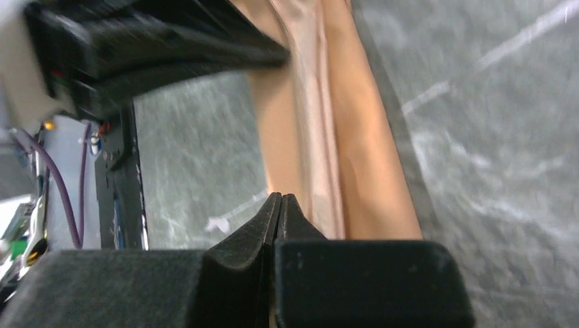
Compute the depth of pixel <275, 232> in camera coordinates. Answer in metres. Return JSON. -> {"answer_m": 0.094}
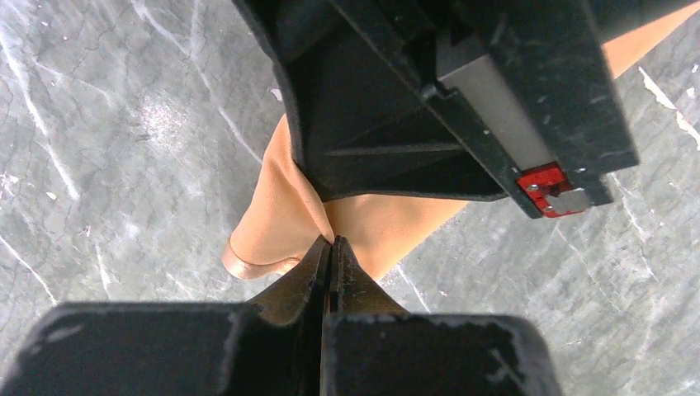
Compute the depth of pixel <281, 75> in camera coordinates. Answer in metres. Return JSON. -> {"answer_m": 0.073}
